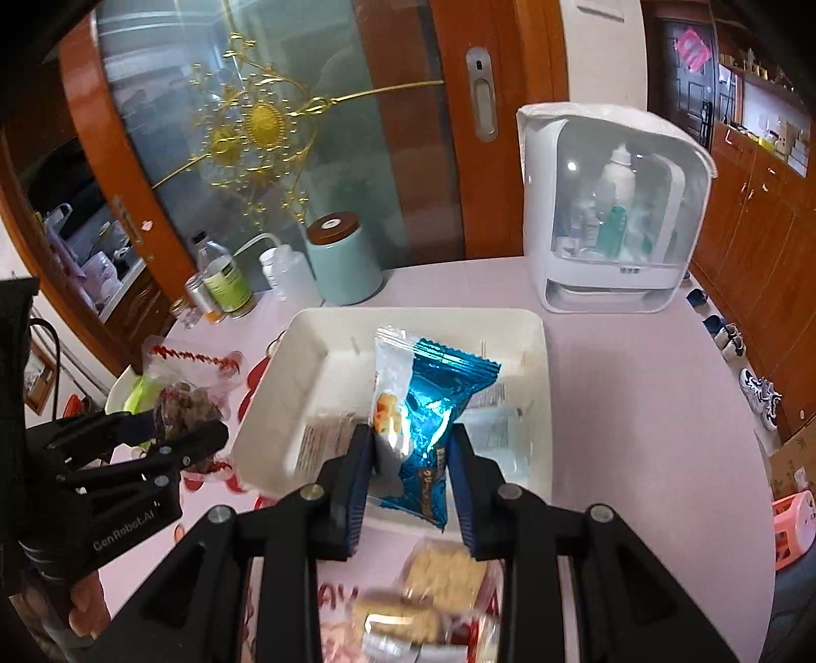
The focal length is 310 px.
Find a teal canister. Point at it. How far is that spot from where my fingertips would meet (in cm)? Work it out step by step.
Where the fingertips would meet: pixel (411, 436), depth ≈ 12.9 cm
Teal canister: pixel (347, 270), depth ≈ 48.1 cm
Forward = object depth − fingertip depth = 48.1 − 12.9 = 35.2 cm
Right of the fingertips ≈ -10.0 cm
Down from the fingertips ≈ -16.5 cm
Total distance = √(forward² + right² + down²) = √(35.2² + (-10.0)² + (-16.5)²) = 40.1 cm
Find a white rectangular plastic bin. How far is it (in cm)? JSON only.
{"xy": [321, 369], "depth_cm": 44.6}
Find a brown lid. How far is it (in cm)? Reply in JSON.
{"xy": [330, 229], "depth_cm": 45.1}
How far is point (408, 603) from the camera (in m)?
0.22
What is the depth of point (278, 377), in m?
0.37
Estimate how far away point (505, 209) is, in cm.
49.4
